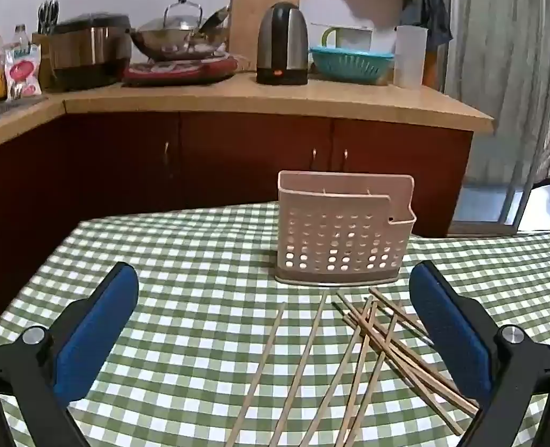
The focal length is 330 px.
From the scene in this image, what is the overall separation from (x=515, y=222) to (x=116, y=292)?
2.07 m

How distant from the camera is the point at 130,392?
0.29 metres

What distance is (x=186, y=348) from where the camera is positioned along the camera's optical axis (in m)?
0.36

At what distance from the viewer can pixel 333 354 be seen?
358 mm

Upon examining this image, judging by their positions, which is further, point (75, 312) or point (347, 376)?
point (347, 376)

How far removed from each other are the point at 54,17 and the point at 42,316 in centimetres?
106.1

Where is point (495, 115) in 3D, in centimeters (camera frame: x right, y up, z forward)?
(120.0, 53.4, 141.1)

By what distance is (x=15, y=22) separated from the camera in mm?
870

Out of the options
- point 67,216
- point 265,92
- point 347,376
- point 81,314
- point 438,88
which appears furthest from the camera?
point 438,88

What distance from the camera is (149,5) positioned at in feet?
3.44

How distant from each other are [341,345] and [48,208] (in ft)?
2.61

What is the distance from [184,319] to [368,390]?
23.4 centimetres

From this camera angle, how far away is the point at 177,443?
0.25 metres

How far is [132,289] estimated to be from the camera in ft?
0.36

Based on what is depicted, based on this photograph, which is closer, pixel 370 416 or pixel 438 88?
pixel 370 416

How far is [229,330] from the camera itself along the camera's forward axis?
0.39 metres

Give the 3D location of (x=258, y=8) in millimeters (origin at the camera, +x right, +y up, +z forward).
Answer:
(-63, 778, 1017)

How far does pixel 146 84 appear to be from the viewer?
814 millimetres

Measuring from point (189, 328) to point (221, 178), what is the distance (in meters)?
0.49

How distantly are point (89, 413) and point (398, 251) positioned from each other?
1.416ft

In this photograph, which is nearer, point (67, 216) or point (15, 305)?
point (15, 305)

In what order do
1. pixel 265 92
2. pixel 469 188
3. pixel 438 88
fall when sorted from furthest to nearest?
pixel 469 188 → pixel 438 88 → pixel 265 92

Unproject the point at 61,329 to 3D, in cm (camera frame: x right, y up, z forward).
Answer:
(-5.9, -3.2, 7.4)
